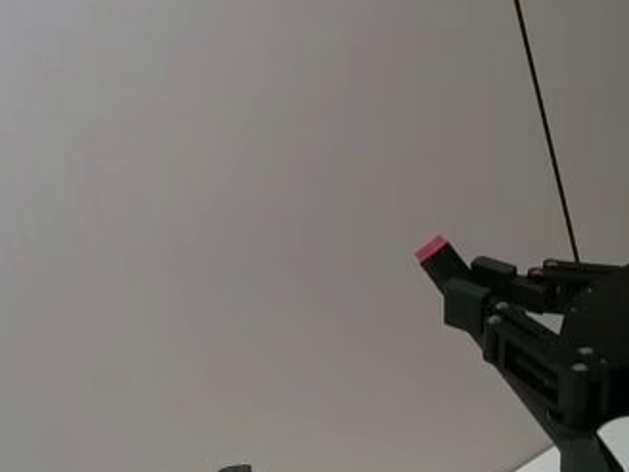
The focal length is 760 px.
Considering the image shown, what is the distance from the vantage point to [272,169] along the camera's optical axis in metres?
0.470

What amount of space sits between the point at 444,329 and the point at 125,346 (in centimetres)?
22.1

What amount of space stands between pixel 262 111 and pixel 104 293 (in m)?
0.141

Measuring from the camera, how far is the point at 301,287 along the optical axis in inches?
19.26

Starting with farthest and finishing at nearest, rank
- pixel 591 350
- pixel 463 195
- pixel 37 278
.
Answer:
pixel 463 195 → pixel 37 278 → pixel 591 350

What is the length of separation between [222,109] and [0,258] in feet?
0.484

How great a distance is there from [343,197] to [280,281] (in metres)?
0.068

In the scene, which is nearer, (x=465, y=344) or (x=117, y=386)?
(x=117, y=386)

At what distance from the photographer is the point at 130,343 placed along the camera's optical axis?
45.3 cm

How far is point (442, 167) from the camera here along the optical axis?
1.694 ft

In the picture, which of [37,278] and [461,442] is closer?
[37,278]

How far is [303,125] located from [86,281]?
6.23 inches

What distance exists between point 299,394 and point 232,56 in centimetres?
22.0

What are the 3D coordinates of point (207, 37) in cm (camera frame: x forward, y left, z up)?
(44.3, 6.1, 11.5)

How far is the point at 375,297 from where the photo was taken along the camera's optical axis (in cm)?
51.2

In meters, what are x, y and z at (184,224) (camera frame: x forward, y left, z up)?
(0.454, 0.076, 0.007)

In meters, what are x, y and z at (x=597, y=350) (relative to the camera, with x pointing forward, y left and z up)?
(0.245, -0.095, -0.038)

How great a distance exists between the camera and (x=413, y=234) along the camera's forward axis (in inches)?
20.30

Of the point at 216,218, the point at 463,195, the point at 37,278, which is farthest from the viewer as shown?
the point at 463,195

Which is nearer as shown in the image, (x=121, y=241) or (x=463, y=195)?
(x=121, y=241)

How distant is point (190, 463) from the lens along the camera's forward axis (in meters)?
0.478

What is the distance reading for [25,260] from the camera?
0.424 meters

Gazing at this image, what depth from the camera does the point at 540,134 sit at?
1.783 ft
